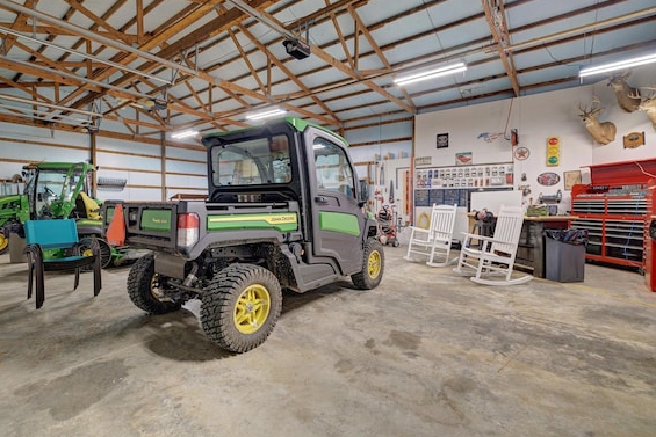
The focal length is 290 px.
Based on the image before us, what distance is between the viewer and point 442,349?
2327 millimetres

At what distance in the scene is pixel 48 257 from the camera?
4.49 meters

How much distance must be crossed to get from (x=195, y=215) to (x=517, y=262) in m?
5.28

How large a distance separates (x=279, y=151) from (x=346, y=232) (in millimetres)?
1177

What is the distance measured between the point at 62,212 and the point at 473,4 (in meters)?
8.75

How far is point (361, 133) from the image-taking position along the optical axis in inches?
420

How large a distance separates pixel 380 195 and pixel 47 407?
9.12m

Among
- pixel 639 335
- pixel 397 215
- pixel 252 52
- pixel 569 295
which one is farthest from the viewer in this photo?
pixel 397 215

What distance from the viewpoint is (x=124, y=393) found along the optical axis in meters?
1.66

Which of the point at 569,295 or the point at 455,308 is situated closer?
the point at 455,308

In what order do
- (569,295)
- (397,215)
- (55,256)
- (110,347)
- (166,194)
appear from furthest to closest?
1. (166,194)
2. (397,215)
3. (55,256)
4. (569,295)
5. (110,347)

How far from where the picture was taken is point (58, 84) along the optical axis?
7458mm

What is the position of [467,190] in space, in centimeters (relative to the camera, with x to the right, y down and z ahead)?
(373, -77, 806)

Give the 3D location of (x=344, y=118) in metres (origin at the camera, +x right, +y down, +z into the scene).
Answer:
(0.57, -3.72, 10.71)

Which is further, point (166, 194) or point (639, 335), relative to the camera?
point (166, 194)

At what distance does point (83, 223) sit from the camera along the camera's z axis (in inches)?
187

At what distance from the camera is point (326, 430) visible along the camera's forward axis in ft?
4.74

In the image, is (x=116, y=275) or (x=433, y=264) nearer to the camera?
(x=116, y=275)

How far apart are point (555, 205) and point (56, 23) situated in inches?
375

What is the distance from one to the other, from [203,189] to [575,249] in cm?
1329

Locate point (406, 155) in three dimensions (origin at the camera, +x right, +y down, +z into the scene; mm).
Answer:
(2551, -2076, 9623)

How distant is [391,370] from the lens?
2000 millimetres

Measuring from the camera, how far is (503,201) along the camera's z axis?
667 centimetres
